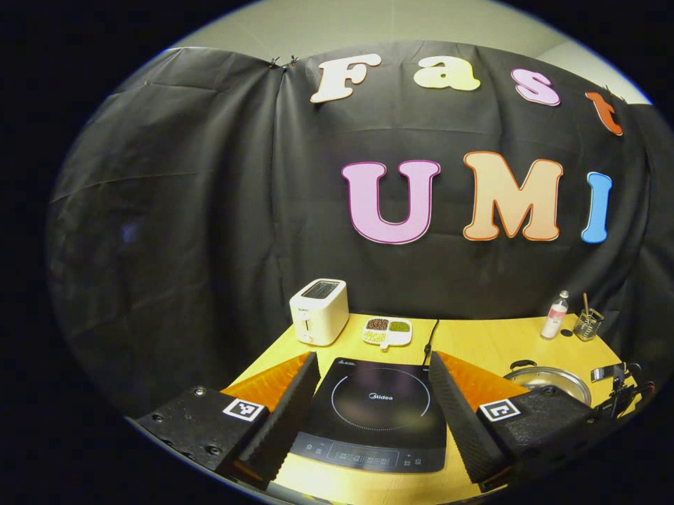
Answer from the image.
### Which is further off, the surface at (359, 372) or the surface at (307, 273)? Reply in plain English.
The surface at (307, 273) is further.

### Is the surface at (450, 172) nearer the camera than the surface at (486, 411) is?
no

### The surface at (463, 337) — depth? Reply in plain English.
The camera is 53.7 centimeters from the surface at (463, 337).

